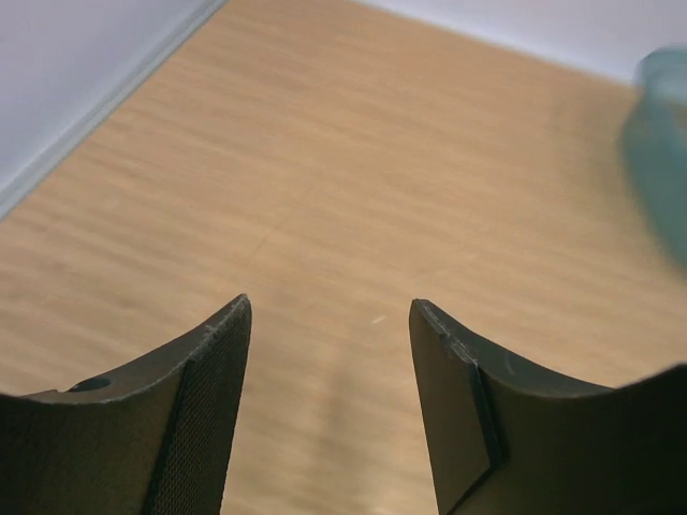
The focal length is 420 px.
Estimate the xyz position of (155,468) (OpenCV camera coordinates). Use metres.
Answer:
(-0.031, 0.034, 0.068)

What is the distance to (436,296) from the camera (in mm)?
311

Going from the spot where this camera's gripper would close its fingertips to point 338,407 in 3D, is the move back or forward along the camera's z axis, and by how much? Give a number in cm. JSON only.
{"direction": "forward", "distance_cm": 11.1}

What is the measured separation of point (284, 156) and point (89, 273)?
178mm

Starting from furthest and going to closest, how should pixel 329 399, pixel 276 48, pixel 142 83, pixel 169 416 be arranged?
pixel 276 48 → pixel 142 83 → pixel 329 399 → pixel 169 416

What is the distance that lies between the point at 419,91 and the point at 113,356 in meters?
0.37

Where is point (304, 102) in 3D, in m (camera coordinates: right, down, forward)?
(-0.039, -0.153, 0.409)

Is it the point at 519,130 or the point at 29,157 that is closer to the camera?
the point at 29,157

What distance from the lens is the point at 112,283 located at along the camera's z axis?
0.29 meters

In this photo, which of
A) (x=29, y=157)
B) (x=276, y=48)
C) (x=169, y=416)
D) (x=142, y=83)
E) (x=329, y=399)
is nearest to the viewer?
(x=169, y=416)

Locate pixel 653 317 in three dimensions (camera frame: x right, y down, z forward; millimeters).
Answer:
(240, 44, 324)

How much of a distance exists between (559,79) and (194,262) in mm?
451

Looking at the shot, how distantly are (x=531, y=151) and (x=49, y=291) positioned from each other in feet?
1.38

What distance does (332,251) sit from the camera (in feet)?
1.05

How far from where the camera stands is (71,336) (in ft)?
0.86

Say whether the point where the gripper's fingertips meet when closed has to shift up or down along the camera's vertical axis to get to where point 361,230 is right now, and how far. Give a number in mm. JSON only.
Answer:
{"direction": "up", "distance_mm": 42}

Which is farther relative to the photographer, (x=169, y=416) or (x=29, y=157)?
(x=29, y=157)

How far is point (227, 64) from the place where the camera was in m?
0.43

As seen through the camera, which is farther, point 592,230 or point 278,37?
point 278,37

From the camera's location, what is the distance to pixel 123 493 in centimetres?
6.3

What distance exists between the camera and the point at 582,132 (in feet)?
1.43

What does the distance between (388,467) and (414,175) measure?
23.8 cm

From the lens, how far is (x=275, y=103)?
1.327ft

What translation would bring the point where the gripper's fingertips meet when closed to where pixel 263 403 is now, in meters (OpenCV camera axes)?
(-0.046, 0.070, 0.107)

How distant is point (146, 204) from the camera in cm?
32.4

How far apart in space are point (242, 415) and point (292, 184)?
187 millimetres

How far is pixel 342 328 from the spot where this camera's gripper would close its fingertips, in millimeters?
142
